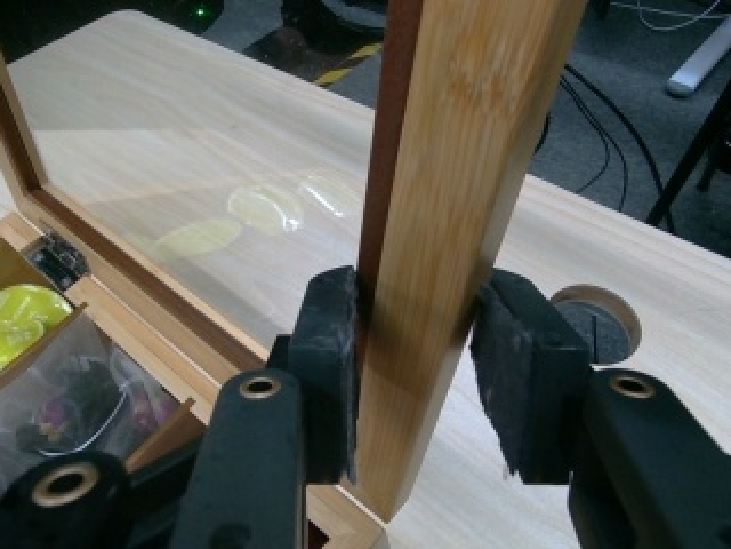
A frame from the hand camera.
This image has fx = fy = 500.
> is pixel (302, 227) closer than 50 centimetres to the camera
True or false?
True.
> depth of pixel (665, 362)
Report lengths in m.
About 0.250 metres.
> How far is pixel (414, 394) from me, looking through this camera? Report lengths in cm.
About 10.7 centimetres.
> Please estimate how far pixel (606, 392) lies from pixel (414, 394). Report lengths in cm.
About 4.6 centimetres.
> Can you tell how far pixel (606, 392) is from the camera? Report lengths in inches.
About 2.7 inches.
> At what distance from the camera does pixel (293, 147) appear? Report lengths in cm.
About 37.0 centimetres.
